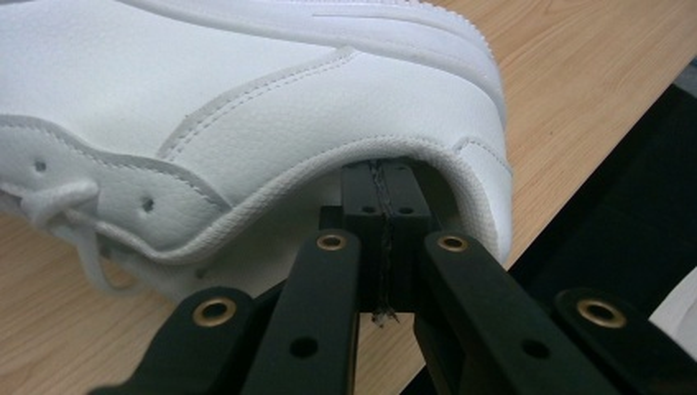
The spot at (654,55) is 0 centimeters above the work surface.
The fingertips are 7 centimeters off the work surface.
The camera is 16 centimeters above the work surface.
